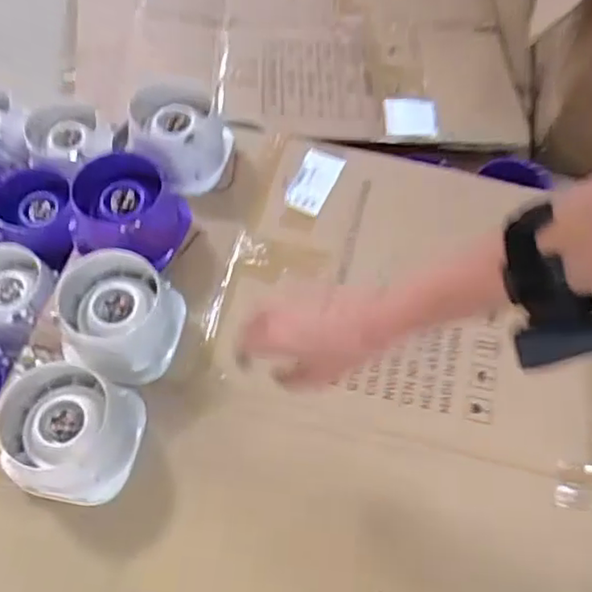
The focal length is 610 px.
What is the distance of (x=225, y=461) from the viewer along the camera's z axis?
0.68 meters

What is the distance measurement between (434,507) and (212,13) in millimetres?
1090

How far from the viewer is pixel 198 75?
1364 mm

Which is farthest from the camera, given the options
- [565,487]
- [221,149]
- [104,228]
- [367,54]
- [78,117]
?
[367,54]

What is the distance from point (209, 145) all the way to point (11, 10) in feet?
3.38

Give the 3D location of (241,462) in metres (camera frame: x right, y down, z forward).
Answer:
(-0.061, 0.187, 0.683)

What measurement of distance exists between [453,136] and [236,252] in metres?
0.84

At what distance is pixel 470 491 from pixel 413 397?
12.2cm

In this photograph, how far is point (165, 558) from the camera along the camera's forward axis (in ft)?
2.19

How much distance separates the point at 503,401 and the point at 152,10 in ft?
3.36

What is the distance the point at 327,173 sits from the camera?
0.86 metres

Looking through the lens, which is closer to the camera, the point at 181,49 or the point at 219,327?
the point at 219,327

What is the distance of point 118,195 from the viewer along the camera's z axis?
755mm

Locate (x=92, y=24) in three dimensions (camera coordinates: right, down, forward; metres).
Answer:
(-0.503, -0.670, 1.495)

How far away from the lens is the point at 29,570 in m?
0.64

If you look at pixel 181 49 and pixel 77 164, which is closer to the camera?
pixel 77 164

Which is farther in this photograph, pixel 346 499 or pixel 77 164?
pixel 77 164

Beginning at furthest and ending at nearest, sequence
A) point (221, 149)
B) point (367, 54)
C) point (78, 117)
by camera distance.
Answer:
point (367, 54), point (78, 117), point (221, 149)

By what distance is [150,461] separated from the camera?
26.67 inches

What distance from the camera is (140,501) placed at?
67.0 cm

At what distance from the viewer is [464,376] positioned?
0.73 m

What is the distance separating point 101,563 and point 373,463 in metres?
0.32

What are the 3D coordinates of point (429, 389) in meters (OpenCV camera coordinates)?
(0.160, 0.112, 0.725)
